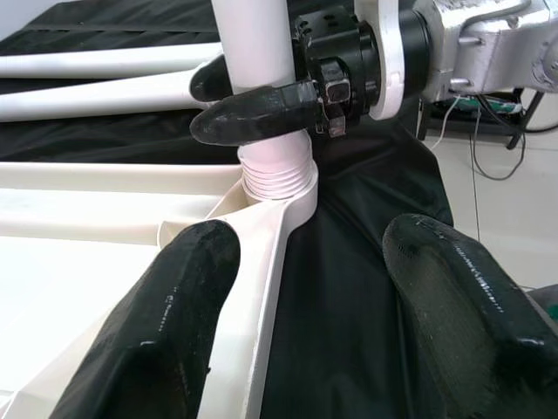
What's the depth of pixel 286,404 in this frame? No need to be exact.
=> Estimated at 0.19m.
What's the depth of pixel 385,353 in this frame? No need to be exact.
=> Estimated at 0.20m.
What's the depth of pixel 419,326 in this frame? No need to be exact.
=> Estimated at 0.08m.
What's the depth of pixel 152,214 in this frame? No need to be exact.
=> Estimated at 0.27m.
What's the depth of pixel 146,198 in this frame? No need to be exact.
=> Estimated at 0.29m.
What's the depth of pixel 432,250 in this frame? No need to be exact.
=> Estimated at 0.08m.
